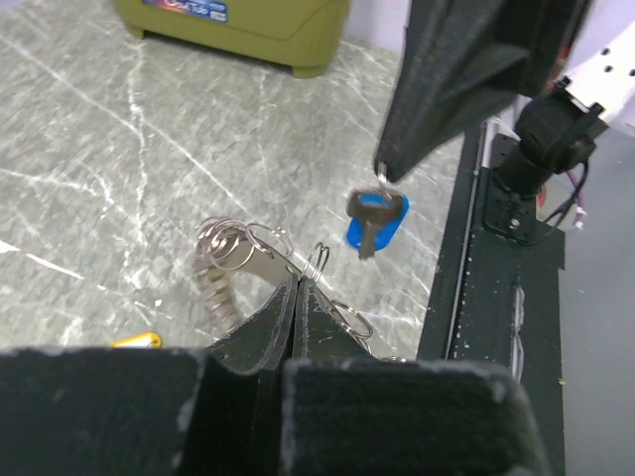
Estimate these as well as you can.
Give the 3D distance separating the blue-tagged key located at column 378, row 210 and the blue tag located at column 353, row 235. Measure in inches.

0.8 inches.

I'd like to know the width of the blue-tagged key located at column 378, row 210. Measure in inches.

1.0 inches.

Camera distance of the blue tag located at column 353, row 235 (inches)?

7.1 inches.

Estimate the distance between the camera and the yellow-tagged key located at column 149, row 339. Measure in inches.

13.7 inches.

